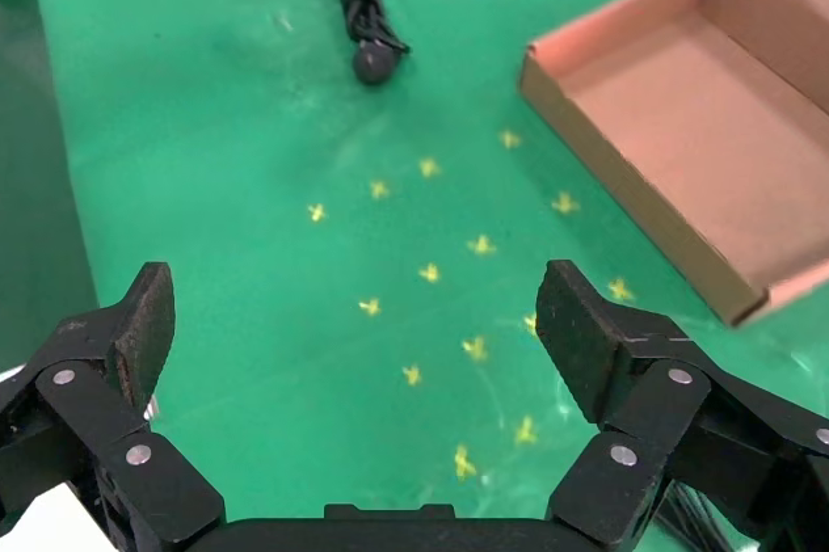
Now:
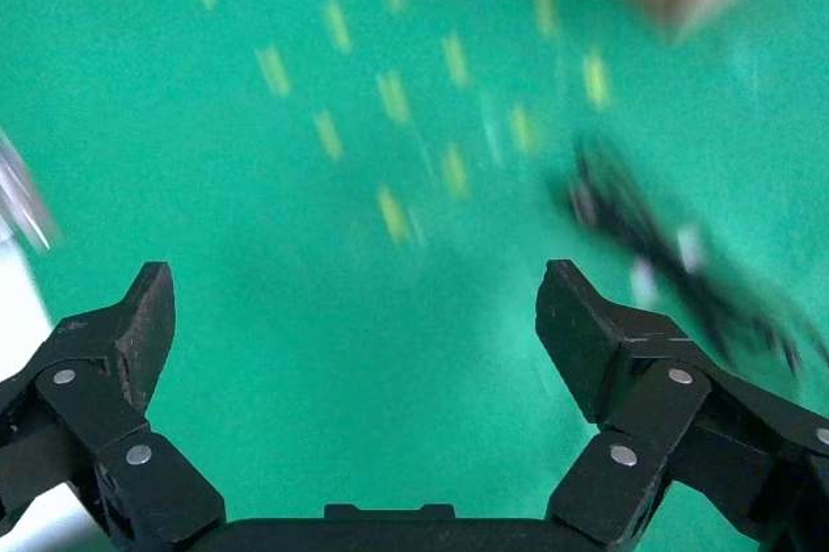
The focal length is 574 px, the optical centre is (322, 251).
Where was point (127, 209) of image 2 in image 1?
[247, 469]
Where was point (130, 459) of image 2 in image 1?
on the gripper
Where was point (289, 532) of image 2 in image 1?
on the gripper
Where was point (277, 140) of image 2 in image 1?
[381, 425]
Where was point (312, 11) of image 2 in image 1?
[421, 311]
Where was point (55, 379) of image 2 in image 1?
on the gripper
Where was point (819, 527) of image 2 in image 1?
on the gripper
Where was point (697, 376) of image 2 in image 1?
on the gripper
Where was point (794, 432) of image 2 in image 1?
on the gripper
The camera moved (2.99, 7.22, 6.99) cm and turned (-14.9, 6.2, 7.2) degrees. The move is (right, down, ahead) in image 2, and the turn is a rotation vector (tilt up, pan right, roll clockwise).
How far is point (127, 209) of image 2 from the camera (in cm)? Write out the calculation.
Match in image 1: (247, 469)
Lens distortion: small
With the camera's turn undone = (247, 469) rotated by (14.9, -6.2, -7.2) degrees = (207, 324)
Shift in y = 324 - 209 = 115 px
Pixels from centre = 324 - 251 = 73 px
Depth = (focal length * move down - pixels from centre * move ahead) / shift = (574 * 7.22 - 73 * 6.99) / 115 = (4144.28 - 510.27) / 115 = 3634.01 / 115 = 31.6 cm
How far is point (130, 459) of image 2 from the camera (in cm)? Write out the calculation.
Match in image 1: it moves with the camera, so can't triangulate
Estimated depth: about 8.0 cm
